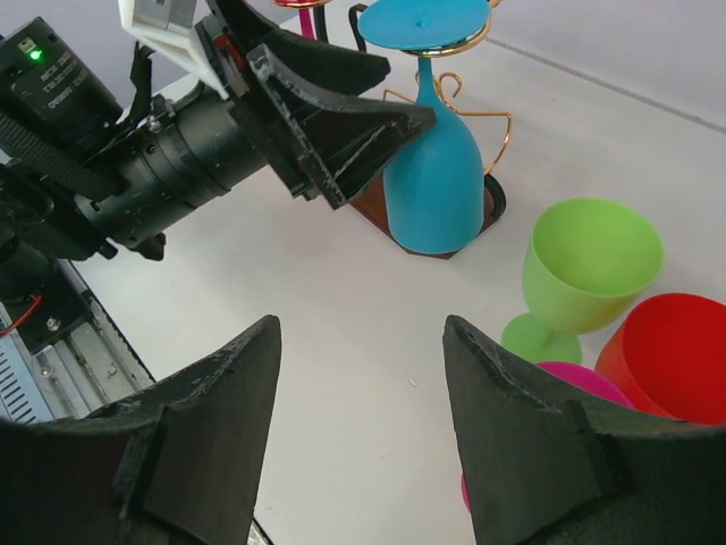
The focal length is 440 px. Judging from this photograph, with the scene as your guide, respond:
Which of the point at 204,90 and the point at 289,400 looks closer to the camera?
the point at 204,90

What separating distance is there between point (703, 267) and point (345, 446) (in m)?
0.416

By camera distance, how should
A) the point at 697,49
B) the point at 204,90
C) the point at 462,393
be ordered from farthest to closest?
the point at 697,49 → the point at 204,90 → the point at 462,393

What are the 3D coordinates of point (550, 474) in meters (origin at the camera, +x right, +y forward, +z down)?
(0.027, 0.065, 0.030)

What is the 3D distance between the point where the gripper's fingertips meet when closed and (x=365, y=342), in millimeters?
306

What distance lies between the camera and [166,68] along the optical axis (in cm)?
78.3

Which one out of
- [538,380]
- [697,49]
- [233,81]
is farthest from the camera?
[697,49]

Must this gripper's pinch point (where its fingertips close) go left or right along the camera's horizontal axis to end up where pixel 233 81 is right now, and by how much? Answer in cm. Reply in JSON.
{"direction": "left", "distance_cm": 6.2}

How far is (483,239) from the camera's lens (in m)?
0.511

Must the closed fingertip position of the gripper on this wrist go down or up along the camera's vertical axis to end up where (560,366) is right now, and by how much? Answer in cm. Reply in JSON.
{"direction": "down", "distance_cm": 3.6}

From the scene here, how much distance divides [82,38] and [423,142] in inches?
26.62

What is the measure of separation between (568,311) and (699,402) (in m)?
0.091

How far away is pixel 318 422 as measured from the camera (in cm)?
40.8

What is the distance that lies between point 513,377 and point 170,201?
0.749 ft

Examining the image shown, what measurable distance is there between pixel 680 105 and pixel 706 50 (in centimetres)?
7.4

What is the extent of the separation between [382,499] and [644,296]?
327 millimetres

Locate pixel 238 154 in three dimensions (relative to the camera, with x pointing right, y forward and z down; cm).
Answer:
(-7.2, 25.0, -6.6)

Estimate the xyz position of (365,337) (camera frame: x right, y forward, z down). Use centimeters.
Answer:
(-0.1, 45.3, 6.7)

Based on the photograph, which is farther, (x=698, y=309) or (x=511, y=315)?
(x=511, y=315)

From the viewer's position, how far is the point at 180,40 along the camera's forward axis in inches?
7.95

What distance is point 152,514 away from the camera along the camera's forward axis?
0.207 feet

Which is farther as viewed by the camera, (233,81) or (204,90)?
(204,90)

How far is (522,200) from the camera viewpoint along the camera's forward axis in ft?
1.767

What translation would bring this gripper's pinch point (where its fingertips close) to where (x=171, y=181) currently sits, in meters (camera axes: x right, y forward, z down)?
(-0.107, 0.098, -0.068)

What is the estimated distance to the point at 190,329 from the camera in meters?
0.475

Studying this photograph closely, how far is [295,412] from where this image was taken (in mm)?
415

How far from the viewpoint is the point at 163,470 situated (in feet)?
0.201
